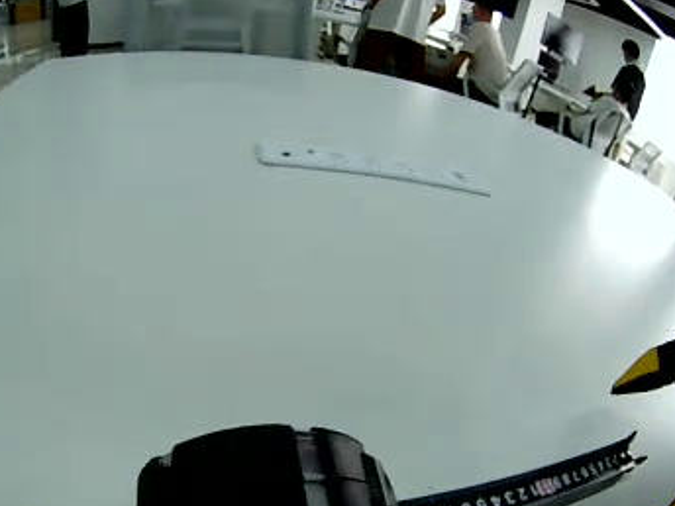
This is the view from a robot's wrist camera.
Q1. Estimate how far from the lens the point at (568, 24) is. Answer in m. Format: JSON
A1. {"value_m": 3.765}

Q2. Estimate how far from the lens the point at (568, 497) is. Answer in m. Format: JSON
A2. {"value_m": 0.181}

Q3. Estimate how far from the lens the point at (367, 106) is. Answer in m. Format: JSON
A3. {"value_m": 0.627}

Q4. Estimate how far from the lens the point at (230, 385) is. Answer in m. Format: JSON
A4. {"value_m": 0.198}

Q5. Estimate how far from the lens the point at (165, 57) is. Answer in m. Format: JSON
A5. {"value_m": 0.712}

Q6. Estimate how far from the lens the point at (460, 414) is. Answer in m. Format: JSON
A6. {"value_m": 0.216}

